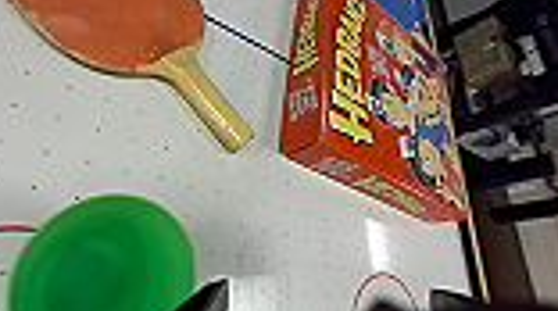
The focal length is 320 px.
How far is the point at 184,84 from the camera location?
277 mm

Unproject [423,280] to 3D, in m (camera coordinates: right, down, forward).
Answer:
(0.187, 0.162, 0.420)

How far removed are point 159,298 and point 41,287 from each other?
6.7 cm

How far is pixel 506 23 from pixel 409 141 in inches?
66.86

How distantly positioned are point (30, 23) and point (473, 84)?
1.772 metres

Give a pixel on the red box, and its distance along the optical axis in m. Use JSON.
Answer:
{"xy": [377, 105], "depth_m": 0.381}

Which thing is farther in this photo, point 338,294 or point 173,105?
point 338,294

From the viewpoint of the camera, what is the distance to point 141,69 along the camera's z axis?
261 millimetres

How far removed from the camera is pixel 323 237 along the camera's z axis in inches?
13.36

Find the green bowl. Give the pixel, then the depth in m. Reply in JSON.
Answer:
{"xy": [101, 262], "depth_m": 0.213}

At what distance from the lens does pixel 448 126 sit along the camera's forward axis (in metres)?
0.484

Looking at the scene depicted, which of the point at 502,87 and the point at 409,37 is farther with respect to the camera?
the point at 502,87

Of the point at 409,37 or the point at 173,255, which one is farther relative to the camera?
the point at 409,37

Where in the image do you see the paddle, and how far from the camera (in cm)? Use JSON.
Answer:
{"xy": [126, 33], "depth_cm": 26.4}

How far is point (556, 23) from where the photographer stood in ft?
4.686

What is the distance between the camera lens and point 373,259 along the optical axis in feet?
1.232

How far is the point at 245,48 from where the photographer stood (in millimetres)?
355

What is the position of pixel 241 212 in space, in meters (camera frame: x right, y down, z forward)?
(-0.034, 0.051, 0.290)

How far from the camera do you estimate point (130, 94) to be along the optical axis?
0.862 ft

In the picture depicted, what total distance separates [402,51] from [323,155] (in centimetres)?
24.1
